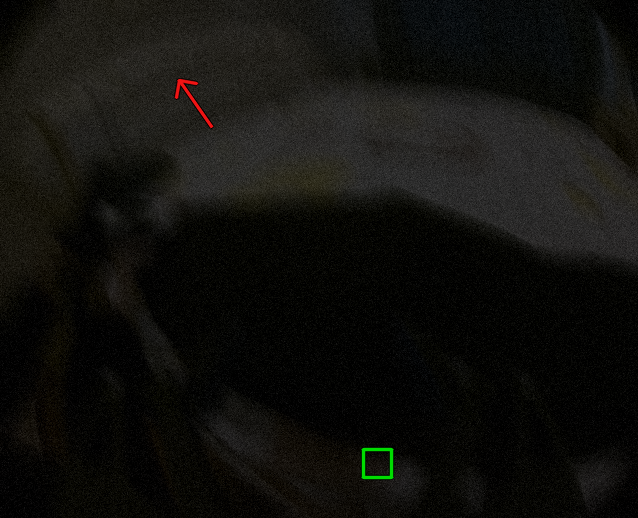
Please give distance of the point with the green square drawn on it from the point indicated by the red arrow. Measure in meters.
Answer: Looks like 1.370 m.
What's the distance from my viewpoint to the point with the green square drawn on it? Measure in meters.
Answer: The depth is 0.104 m.
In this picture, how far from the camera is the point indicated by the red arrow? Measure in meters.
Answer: 0.790 m, roughly.
